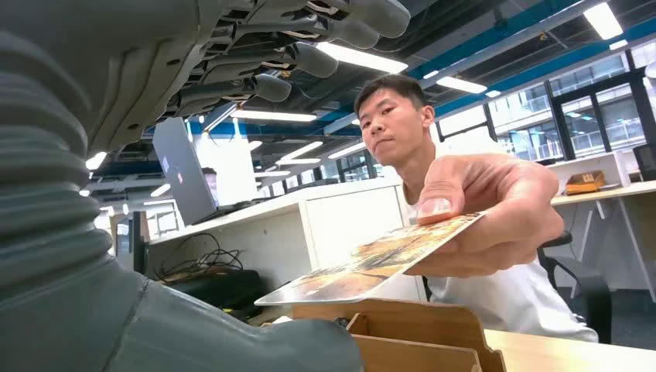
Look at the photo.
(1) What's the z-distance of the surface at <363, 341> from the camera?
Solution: About 8 in from the camera.
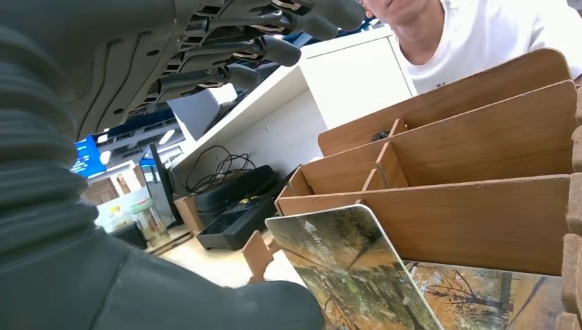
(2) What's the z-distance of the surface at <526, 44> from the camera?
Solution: About 21 in from the camera.
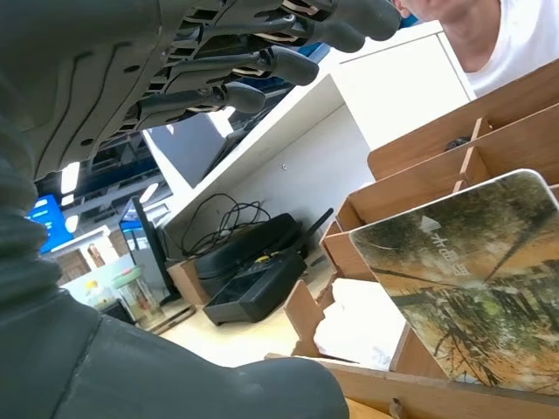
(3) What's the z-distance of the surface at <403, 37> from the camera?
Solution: About 15 in from the camera.
